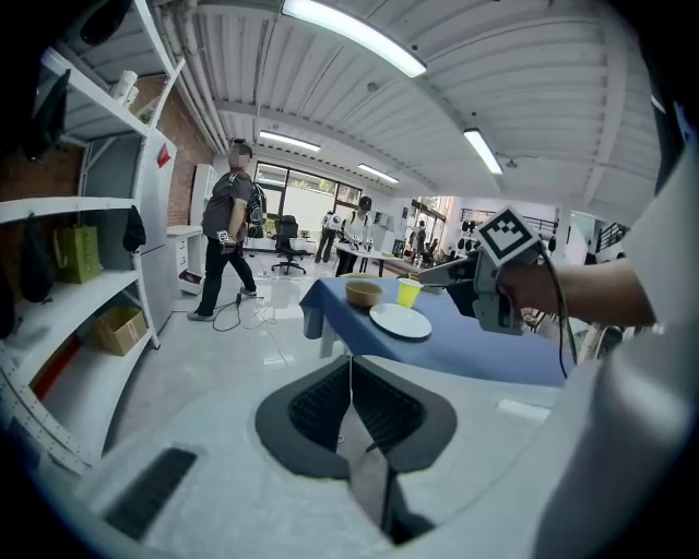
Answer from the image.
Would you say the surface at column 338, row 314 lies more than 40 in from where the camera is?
No
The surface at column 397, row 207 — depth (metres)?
5.959
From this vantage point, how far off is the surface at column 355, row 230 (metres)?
2.227
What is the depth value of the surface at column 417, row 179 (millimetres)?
3946
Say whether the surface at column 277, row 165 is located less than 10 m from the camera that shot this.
Yes
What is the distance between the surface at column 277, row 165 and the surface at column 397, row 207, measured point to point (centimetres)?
436.7
